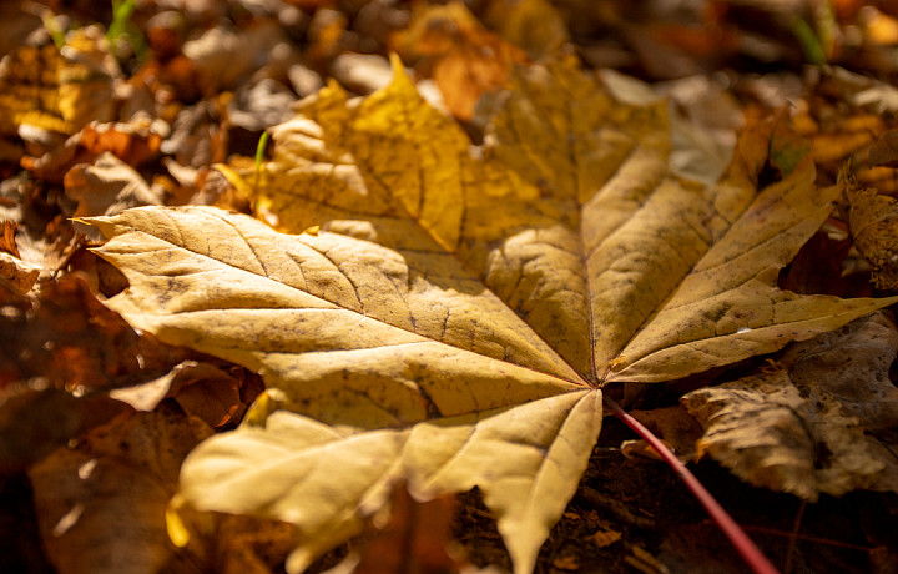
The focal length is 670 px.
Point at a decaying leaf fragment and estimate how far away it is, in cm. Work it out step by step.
Position in the image: (107, 190)
Opposite edges: (66, 191), (161, 190)
Size in the image = √((161 - 66)² + (191 - 190)²) = 95 px
True size ≈ 2.6 cm
Distance from the camera = focal length × true size / size in the image = 670 × 2.6 / 95 = 18.3 cm
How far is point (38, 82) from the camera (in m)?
0.224
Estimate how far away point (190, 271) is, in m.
0.141
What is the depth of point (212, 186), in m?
0.191
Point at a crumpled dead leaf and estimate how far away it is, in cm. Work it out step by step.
Position in the image: (190, 392)
Opposite edges: (110, 391), (253, 397)
Size in the image = √((253 - 110)² + (397 - 391)²) = 143 px
True size ≈ 3.2 cm
Distance from the camera = focal length × true size / size in the image = 670 × 3.2 / 143 = 15.0 cm
